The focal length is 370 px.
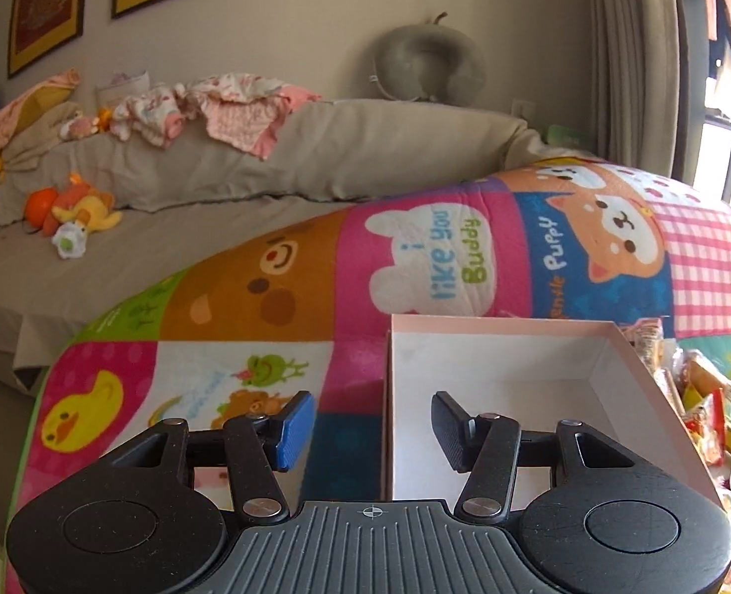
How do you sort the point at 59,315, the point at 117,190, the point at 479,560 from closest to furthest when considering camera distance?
the point at 479,560
the point at 59,315
the point at 117,190

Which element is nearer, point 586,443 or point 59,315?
point 586,443

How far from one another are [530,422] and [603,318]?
170 mm

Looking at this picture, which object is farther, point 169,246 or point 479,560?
point 169,246

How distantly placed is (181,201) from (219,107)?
31.8cm

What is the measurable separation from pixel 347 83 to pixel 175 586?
1221 millimetres

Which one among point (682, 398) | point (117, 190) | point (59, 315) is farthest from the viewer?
point (117, 190)

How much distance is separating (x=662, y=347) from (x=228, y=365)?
0.402 meters

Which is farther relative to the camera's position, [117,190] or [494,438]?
[117,190]

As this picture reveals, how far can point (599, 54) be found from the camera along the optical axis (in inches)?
27.63

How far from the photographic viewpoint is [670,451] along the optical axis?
170 millimetres

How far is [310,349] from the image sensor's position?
1.170 feet

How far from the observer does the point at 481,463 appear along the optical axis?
0.239ft

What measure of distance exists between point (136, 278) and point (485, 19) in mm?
1189

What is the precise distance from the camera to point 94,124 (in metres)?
1.014

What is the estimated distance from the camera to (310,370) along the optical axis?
33.1 cm

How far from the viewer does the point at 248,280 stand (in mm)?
382

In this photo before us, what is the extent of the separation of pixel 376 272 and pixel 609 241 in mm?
270

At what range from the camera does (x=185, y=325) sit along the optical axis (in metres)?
0.369

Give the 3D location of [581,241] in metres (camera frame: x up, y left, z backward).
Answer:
(0.063, -0.238, -0.359)

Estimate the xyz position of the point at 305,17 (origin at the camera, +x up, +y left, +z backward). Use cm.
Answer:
(89.8, 19.5, -94.0)

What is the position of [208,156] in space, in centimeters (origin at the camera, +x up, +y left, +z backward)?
(41.1, 45.4, -96.3)

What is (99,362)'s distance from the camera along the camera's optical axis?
0.363m
